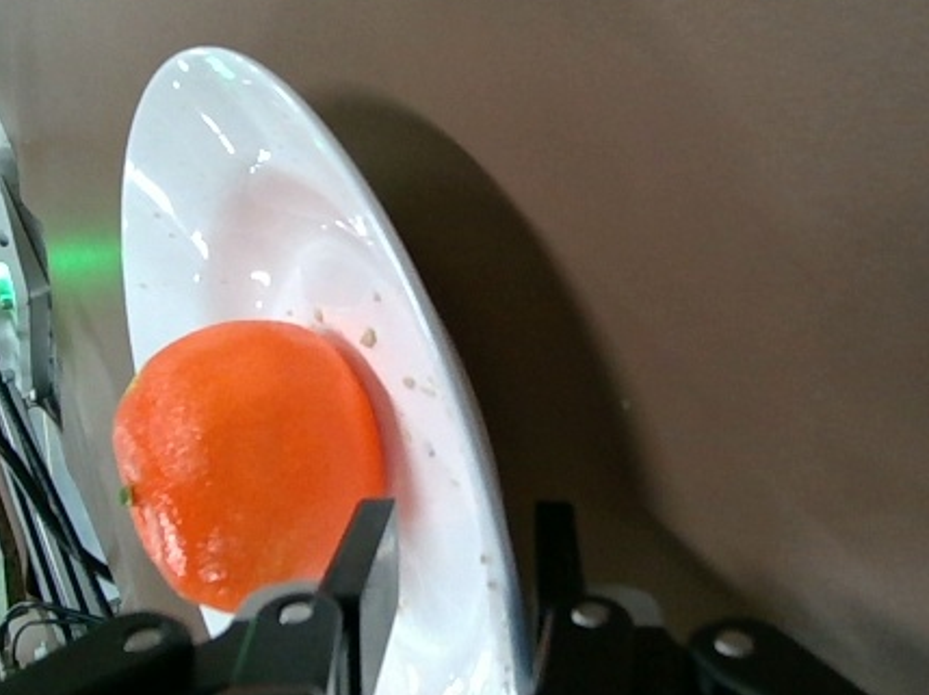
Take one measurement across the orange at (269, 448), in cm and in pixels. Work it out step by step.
Physical span ~ 6.8 cm
Edge pixels: (128, 503), (391, 402)
Span in the image = sqrt((391 - 128)**2 + (503 - 402)**2) = 282 px
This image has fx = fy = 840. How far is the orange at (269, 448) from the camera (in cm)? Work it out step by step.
Distance = focal length * physical span / span in the image = 840 * 6.8 / 282 = 20.3 cm
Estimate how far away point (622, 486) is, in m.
0.157
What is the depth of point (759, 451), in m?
0.131
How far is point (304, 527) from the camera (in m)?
0.195
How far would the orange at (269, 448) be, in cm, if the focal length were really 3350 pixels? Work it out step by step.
Distance = focal length * physical span / span in the image = 3350 * 6.8 / 282 = 80.8 cm
